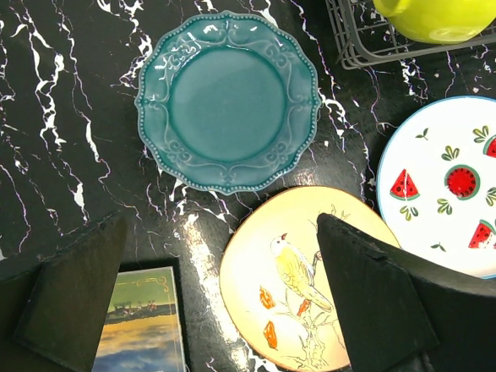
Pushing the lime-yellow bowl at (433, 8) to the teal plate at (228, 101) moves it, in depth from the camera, farther
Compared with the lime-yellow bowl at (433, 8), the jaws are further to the left in the image.
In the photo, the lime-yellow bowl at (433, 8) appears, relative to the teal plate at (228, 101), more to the right.
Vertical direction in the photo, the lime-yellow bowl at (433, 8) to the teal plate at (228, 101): down.
